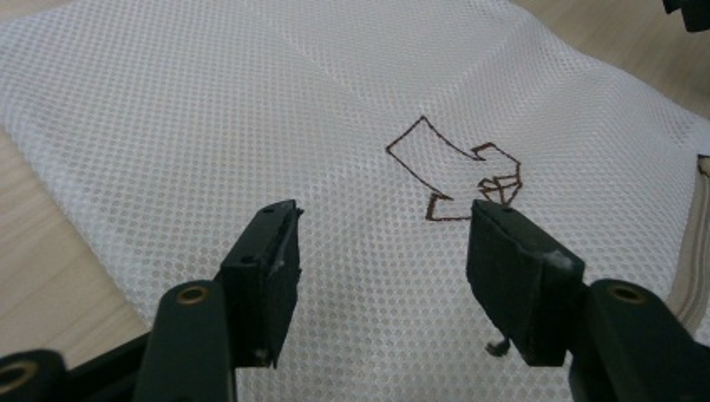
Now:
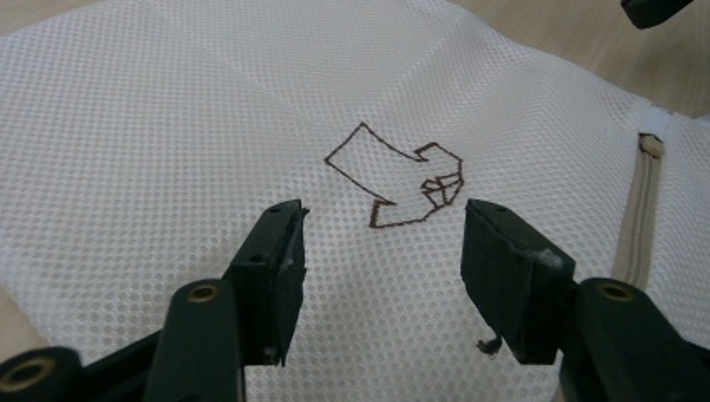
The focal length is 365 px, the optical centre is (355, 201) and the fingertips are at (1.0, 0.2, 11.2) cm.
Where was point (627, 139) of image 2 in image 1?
[686, 160]
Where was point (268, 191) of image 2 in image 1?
[329, 173]
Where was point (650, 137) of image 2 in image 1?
[708, 159]
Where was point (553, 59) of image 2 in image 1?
[614, 71]
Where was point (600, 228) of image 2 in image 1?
[661, 244]
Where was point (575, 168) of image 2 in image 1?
[635, 182]
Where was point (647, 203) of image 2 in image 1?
[707, 224]
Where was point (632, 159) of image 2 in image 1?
[692, 180]
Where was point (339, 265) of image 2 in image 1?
[394, 252]
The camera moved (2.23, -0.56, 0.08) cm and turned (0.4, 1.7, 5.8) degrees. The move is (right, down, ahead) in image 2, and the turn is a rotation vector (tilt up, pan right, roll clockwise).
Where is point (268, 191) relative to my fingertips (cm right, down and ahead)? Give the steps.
Match in image 1: (329, 173)
Lens distortion: small
With the camera's turn undone = (329, 173) rotated by (-0.4, -1.7, -5.8) degrees = (316, 179)
Parallax in x = 316 - 268 = 48 px
Pixels from centre = 316 - 355 = -39 px
Depth = (focal length * move right - pixels from centre * move ahead) / parallax = (365 * 2.23 - (-39) * 0.08) / 48 = (813.95 - (-3.12)) / 48 = 817.07 / 48 = 17.0 cm
Right of the camera = (x - centre x) * depth / focal length = (268 - 355) * 17.0 / 365 = -4.1 cm
Down from the camera = (y - centre y) * depth / focal length = (191 - 201) * 17.0 / 365 = -0.5 cm
From the fingertips = (right, down, depth) - fingertips = (-4.1, -0.5, 17.0) - (1.0, 0.2, 11.2) = (-5.1, -0.7, 5.8) cm
Between the fingers? no
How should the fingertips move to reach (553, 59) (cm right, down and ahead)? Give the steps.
Match in image 1: (614, 71)
Lens distortion: small
With the camera's turn undone = (614, 71) rotated by (-0.4, -1.7, -5.8) degrees = (584, 52)
Parallax in x = 584 - 553 = 31 px
Pixels from centre = 584 - 355 = 229 px
Depth = (focal length * move right - pixels from centre * move ahead) / parallax = (365 * 2.23 - 229 * 0.08) / 31 = (813.95 - 18.32) / 31 = 795.63 / 31 = 25.7 cm
Right of the camera ≈ 14.1 cm
Down from the camera ≈ -10.1 cm
From the fingertips = (right, down, depth) - fingertips = (14.1, -10.1, 25.7) - (1.0, 0.2, 11.2) = (13.1, -10.3, 14.5) cm
Between the fingers? no
